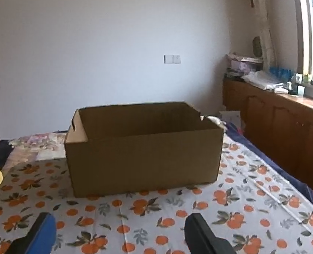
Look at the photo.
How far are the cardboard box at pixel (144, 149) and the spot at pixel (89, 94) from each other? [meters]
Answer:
It's about 1.860 m.
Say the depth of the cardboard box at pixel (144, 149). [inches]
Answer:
About 16.0 in.
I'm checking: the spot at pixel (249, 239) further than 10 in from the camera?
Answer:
Yes
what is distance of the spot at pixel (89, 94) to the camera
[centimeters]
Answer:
Roughly 212.4 cm from the viewpoint.
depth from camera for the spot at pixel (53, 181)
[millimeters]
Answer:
The camera is 467 mm from the spot at pixel (53, 181).
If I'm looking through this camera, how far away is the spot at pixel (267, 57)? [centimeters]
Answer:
About 199.8 cm from the camera.
